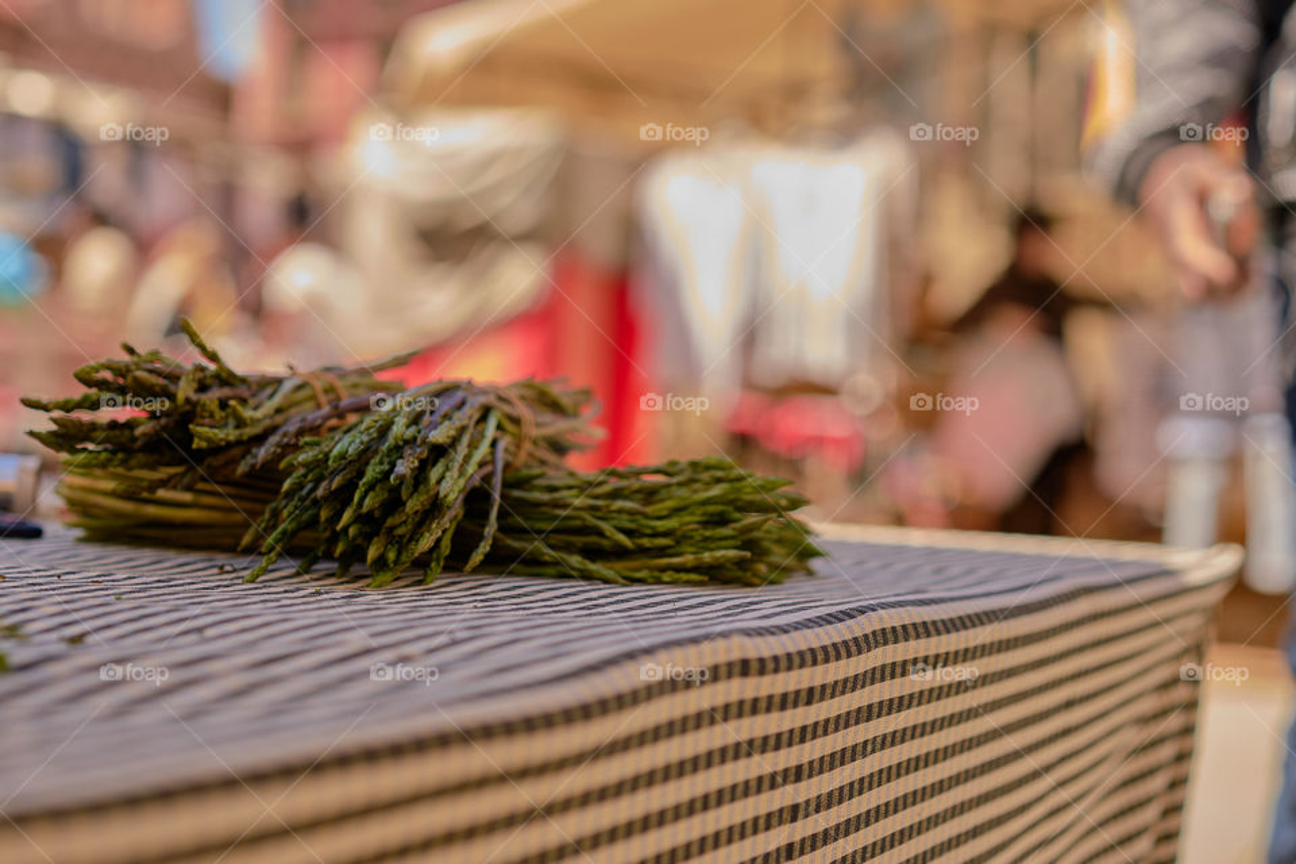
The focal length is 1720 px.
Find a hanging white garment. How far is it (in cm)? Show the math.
Location: (824, 259)
Opposite edges: (802, 381), (843, 149)
Apparent span = sqrt((843 - 802)^2 + (381 - 149)^2) = 236 px
Physical span: about 65.0 cm
Depth = focal length * physical span / apparent span = 1720 * 65.0 / 236 = 473.7 cm
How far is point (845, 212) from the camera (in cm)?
465.4
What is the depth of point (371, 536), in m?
1.945
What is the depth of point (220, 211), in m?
6.462
